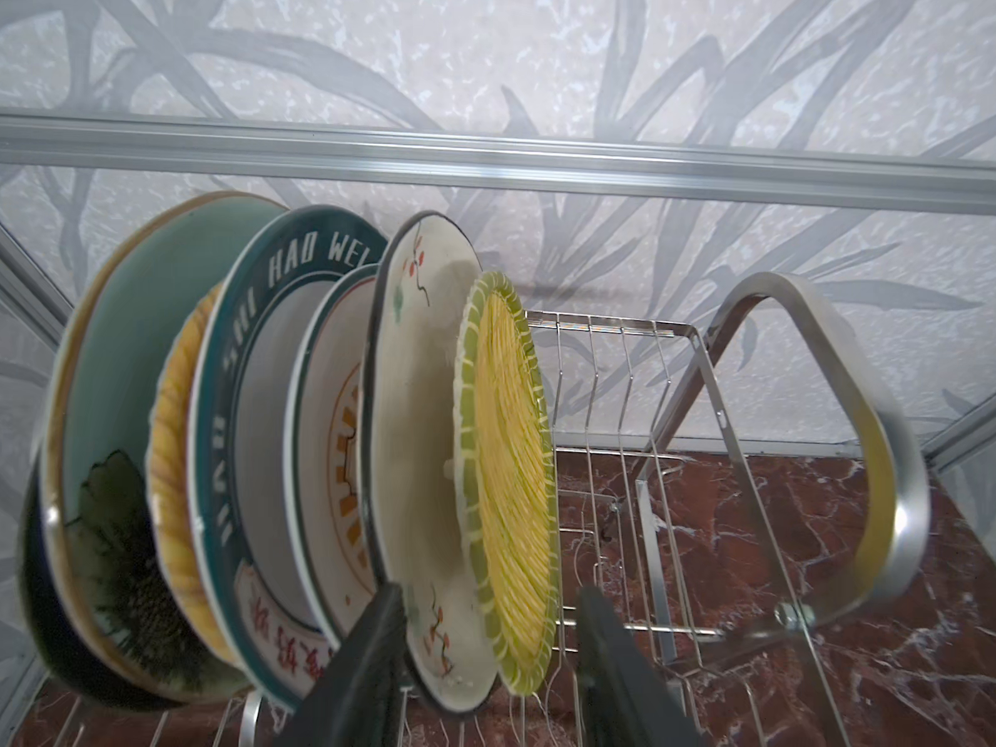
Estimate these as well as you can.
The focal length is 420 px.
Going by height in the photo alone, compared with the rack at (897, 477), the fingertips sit lower.
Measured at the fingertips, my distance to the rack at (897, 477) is 6 inches.
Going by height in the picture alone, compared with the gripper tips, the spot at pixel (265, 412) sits higher.
